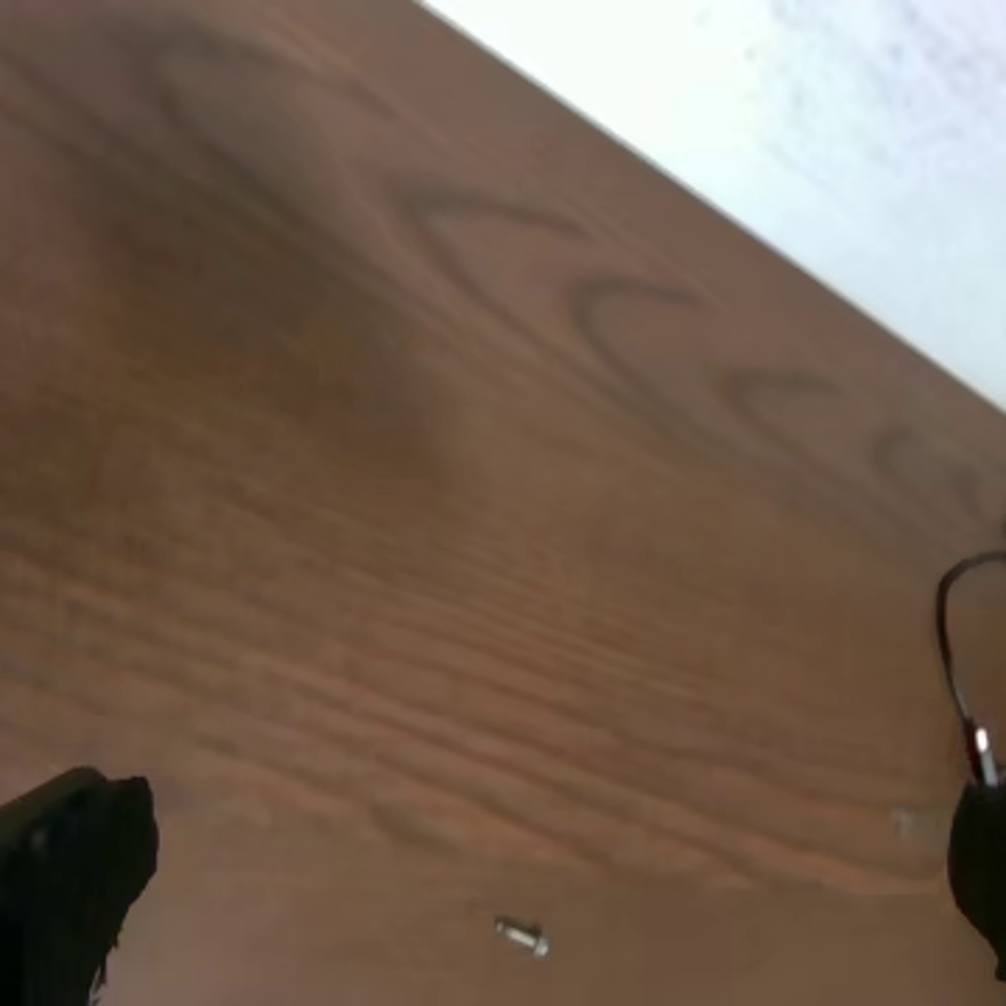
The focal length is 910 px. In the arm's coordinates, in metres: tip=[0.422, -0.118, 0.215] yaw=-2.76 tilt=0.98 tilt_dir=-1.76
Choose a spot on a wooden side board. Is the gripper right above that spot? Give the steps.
Wooden side board: at (278, 456)
Where the gripper would land: (71, 803)
Gap right in the picture ≈ 0.048 m
Gap up in the picture ≈ 0.117 m
Picture right, in the arm's axes = (cos(yaw), sin(yaw)) = (cos(-2.76), sin(-2.76)) = (-0.928, -0.372)
Picture up, in the arm's axes = (-sin(yaw), cos(yaw)) = (0.372, -0.928)
Move = gap right · picture right + gap up · picture up = 0.048 · (-0.928, -0.372) + 0.117 · (0.372, -0.928) = (-0.001, -0.126) m
Target = tip + move = (0.422, -0.118) + (-0.001, -0.126) = (0.421, -0.244) m
Distance to move = √((-0.001)² + (-0.126)²) = 0.126 m
Lined up (within 0.02 m)? 0.126 ≥ 0.02, so no
